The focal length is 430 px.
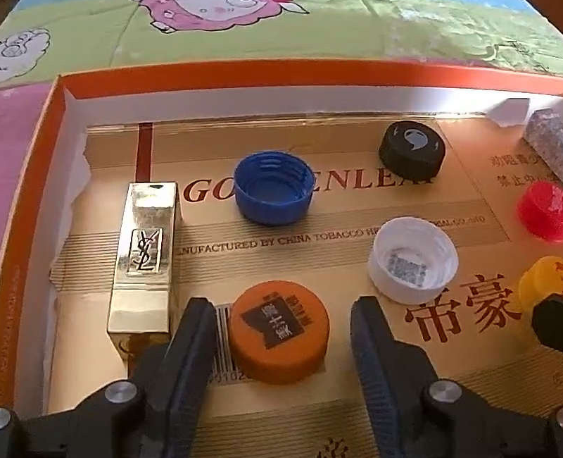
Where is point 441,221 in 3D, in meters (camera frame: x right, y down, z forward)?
(0.066, -0.002, 0.170)

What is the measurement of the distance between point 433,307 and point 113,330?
103mm

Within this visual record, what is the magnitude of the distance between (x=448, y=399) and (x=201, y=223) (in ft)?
0.363

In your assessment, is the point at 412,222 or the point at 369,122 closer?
the point at 412,222

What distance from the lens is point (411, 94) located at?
20.3cm

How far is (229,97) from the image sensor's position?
7.41 inches

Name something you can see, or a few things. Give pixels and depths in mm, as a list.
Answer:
- tray (24, 268): 120 mm
- orange cap (278, 331): 119 mm

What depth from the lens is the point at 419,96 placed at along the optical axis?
0.204m

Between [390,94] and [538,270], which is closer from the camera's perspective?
[538,270]

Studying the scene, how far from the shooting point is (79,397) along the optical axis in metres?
0.111

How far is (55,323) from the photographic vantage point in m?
0.124

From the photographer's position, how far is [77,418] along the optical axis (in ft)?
0.232

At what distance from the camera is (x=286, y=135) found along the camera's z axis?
0.194 meters

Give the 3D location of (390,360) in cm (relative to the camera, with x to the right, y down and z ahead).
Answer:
(2.4, 3.0, 9.2)

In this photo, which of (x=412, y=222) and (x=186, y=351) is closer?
(x=186, y=351)

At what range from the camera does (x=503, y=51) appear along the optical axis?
0.293 metres

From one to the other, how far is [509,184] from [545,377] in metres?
0.098

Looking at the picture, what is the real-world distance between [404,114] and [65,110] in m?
0.165
